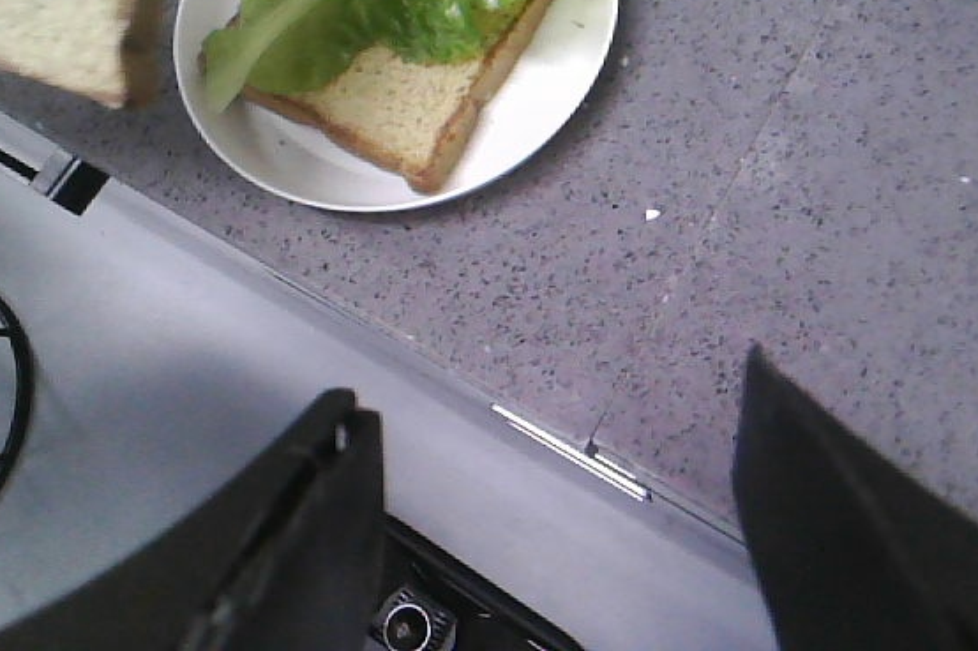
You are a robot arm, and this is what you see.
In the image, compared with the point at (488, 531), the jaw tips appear higher.
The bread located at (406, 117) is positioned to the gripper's left.
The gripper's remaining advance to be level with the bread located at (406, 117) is 22cm.
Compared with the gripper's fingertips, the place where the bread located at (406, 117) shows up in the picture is higher.
